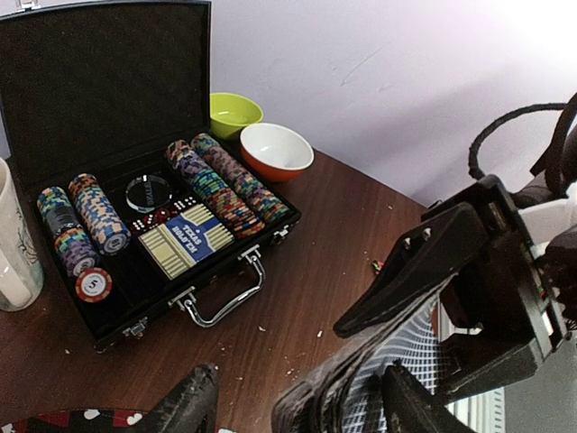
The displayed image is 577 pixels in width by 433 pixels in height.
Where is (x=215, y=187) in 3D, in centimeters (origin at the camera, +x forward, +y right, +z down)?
(36.4, -10.1, -4.7)

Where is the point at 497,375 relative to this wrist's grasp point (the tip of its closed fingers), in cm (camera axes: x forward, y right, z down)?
(1.2, 9.0, 1.6)

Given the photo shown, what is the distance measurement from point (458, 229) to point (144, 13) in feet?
1.346

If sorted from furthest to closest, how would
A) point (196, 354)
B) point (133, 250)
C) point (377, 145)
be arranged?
point (377, 145) → point (133, 250) → point (196, 354)

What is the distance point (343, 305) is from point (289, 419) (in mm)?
304

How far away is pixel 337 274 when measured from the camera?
1.321ft

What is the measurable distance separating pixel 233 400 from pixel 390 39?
594 millimetres

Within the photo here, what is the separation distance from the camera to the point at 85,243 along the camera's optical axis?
252 millimetres

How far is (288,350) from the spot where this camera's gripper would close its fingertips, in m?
0.230

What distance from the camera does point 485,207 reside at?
128 millimetres

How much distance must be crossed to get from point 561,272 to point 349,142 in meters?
0.568

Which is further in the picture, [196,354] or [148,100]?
[148,100]

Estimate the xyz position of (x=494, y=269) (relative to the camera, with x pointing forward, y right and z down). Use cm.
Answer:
(12.1, 9.2, 2.0)

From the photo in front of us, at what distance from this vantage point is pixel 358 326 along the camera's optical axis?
0.118 meters

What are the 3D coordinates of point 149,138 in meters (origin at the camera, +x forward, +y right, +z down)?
(0.383, -0.209, -0.123)

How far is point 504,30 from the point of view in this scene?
378 mm

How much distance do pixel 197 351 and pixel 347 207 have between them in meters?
0.336

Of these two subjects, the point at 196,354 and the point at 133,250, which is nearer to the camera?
the point at 196,354

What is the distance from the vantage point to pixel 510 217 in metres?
0.121

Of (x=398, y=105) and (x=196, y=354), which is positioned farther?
(x=398, y=105)

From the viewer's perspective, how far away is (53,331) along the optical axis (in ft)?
0.721

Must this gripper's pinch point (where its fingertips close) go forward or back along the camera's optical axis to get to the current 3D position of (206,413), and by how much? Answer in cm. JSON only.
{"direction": "back", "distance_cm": 2.2}

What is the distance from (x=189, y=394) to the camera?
0.069 meters

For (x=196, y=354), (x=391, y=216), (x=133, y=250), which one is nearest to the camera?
(x=196, y=354)

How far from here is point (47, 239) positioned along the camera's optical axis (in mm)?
245

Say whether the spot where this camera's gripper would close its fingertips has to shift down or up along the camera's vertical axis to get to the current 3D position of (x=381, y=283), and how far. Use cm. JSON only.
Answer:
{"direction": "up", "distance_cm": 2.4}

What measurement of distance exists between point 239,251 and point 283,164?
204mm
